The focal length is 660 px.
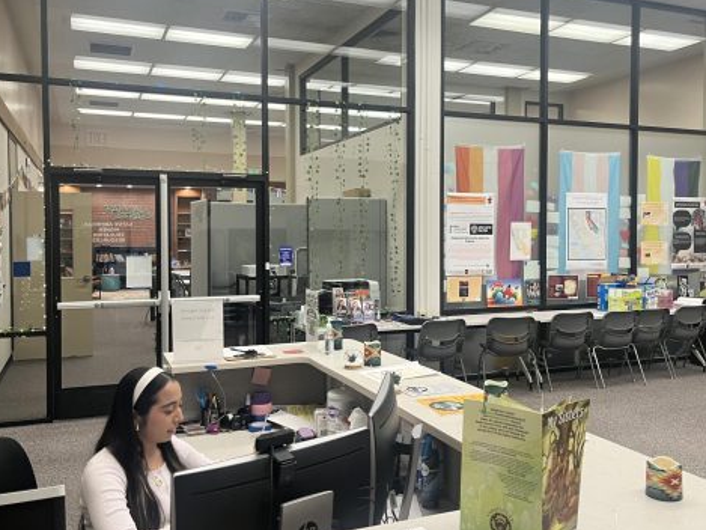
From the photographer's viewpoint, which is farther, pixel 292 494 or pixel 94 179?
pixel 94 179

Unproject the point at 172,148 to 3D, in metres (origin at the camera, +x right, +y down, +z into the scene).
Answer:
(-2.01, -1.31, 7.41)

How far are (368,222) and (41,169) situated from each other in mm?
3040

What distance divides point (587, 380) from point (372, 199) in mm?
3022

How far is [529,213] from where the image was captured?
7116mm

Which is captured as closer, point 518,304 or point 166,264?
point 166,264

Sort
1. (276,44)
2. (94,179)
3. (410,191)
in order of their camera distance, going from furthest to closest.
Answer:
1. (276,44)
2. (410,191)
3. (94,179)

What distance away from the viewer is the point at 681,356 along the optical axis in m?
7.39

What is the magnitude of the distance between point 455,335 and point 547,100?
2915 mm

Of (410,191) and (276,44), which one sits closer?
(410,191)

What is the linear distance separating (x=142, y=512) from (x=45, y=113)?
4.33 m

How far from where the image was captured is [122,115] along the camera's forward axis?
30.1 ft

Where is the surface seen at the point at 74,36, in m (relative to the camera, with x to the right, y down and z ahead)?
(-3.27, -2.68, 7.83)

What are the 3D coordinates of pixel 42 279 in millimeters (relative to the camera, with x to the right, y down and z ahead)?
(-2512, 114, 5467)

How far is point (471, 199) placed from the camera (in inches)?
270

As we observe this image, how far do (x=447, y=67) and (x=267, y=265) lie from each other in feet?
9.09

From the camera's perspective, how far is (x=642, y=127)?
24.7ft

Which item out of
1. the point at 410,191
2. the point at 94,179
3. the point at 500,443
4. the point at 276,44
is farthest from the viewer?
the point at 276,44

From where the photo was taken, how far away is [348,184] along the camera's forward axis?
7076mm

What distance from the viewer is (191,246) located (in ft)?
22.7

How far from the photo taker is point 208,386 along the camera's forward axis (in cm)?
338

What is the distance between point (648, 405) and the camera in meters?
5.85

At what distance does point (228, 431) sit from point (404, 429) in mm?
1059
